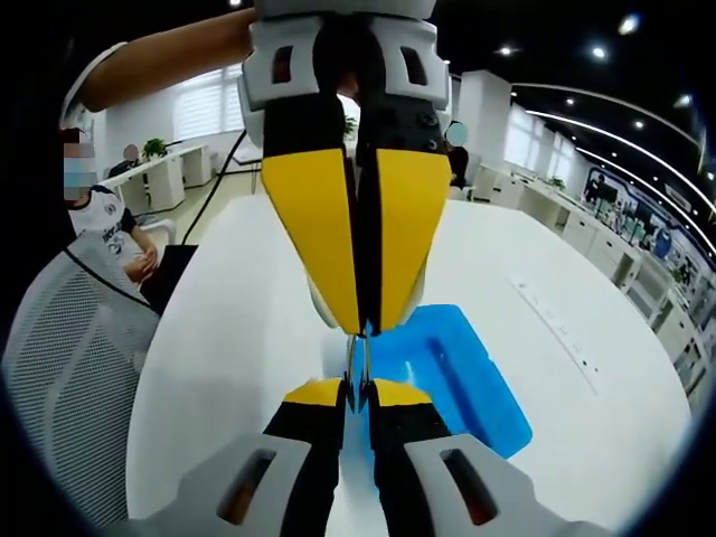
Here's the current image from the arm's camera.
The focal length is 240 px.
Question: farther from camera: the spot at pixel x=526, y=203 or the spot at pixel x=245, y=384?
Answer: The spot at pixel x=526, y=203.

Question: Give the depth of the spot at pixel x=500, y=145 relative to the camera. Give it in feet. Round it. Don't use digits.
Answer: Eleven feet.

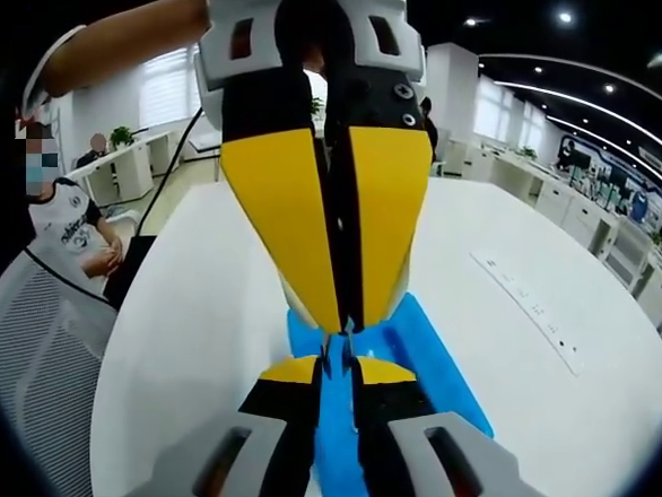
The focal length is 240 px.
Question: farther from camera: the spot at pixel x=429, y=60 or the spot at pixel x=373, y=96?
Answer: The spot at pixel x=429, y=60.

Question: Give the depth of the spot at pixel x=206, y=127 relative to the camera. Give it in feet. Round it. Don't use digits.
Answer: Eleven feet.

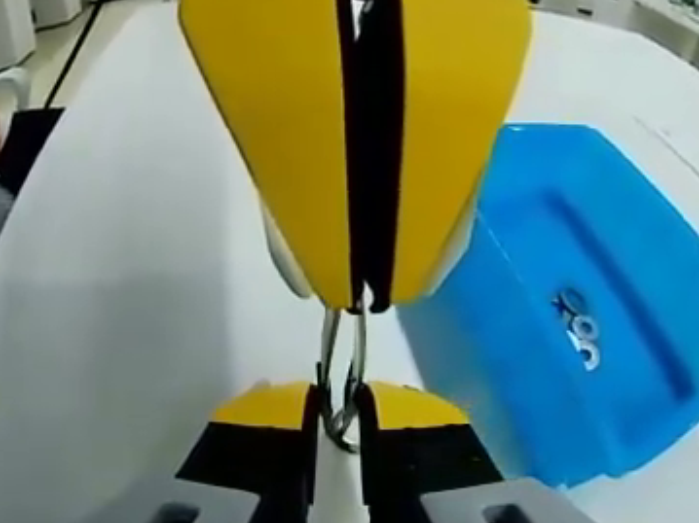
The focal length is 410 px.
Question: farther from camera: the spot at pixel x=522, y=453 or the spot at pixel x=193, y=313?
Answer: The spot at pixel x=193, y=313.

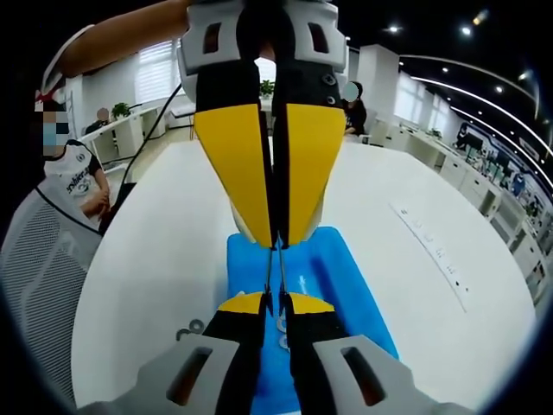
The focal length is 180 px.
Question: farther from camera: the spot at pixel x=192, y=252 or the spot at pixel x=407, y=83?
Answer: The spot at pixel x=407, y=83.

